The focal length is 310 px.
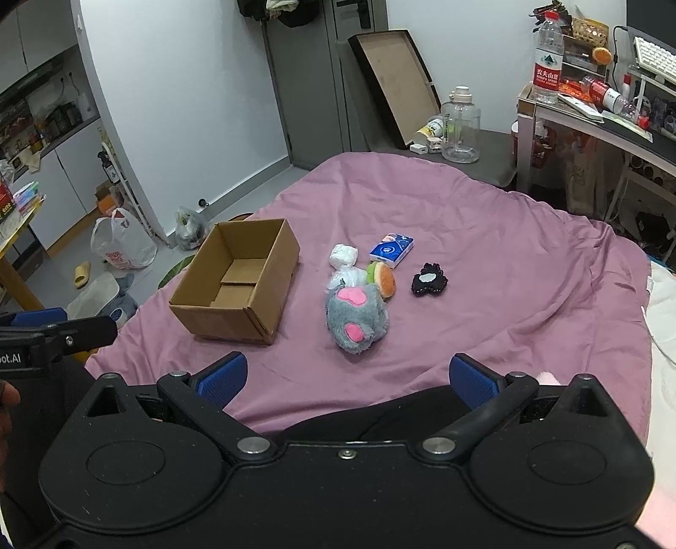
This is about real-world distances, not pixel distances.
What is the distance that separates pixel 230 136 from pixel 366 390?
1.55 metres

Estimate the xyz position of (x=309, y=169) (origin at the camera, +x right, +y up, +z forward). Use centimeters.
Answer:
(-22.7, 65.0, 180.8)

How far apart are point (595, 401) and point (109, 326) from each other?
22.9 centimetres

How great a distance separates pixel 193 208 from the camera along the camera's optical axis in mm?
1477

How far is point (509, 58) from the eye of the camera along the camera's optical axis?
77.0 cm

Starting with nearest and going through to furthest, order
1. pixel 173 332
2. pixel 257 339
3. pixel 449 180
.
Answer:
pixel 257 339 < pixel 173 332 < pixel 449 180

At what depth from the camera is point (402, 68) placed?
36.35 inches

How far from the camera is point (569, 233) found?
52.4 centimetres

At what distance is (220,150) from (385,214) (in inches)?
48.61

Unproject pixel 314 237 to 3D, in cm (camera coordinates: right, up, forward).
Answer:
(-6.6, 8.0, 61.9)

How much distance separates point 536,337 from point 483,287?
12.0 centimetres

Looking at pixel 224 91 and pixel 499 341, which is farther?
pixel 224 91

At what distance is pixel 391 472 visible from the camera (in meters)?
0.05

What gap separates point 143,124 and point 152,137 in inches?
3.19

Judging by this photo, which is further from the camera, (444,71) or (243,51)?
(243,51)

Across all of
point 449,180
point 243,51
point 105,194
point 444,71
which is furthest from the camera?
point 105,194

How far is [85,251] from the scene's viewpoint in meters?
1.60

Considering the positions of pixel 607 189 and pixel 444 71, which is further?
pixel 444 71

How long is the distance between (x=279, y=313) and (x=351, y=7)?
4.187 ft

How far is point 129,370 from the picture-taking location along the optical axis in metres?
0.45

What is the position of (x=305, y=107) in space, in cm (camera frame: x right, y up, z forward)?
(-22.8, 92.4, 151.9)

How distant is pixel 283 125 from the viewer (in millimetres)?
1708

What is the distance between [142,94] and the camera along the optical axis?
98.9 cm
